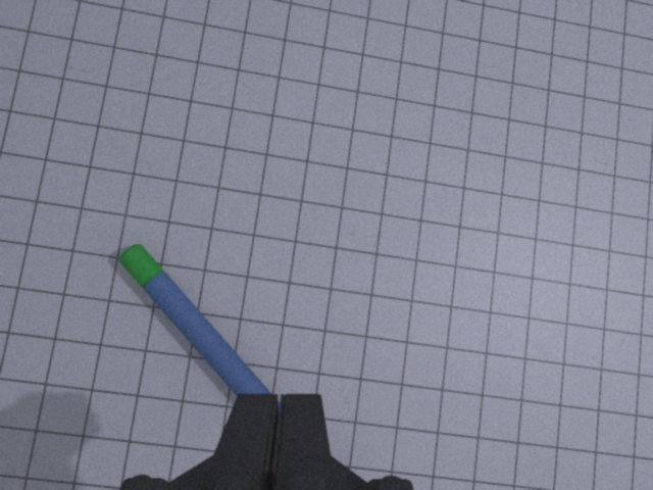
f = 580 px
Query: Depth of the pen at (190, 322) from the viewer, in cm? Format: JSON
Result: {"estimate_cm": 20.8}
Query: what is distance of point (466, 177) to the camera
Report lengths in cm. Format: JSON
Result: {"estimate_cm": 23.9}
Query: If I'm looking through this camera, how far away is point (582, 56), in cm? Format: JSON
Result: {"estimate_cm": 25.2}
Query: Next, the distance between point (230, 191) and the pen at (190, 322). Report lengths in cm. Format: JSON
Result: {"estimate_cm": 5.3}
